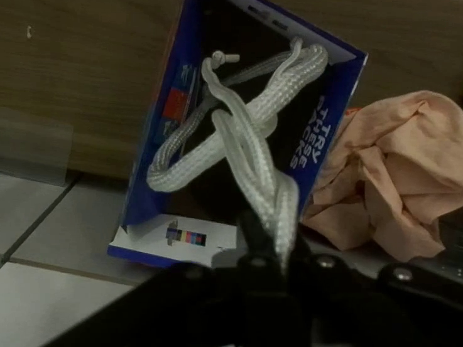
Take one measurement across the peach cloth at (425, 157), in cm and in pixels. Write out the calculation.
Actual span ≈ 20.9 cm
Edges: (385, 252), (451, 100)
Apparent span = √((451 − 385)² + (252 − 100)²) = 166 px
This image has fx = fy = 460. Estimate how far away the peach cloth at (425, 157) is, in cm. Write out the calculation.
Distance from the camera = focal length × actual span / apparent span = 460 × 20.9 / 166 = 57.9 cm
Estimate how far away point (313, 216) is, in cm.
64.6
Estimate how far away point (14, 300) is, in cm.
38.5
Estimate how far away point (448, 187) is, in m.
0.530
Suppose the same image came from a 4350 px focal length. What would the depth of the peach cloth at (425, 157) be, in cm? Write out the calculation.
Distance from the camera = focal length × actual span / apparent span = 4350 × 20.9 / 166 = 547.7 cm
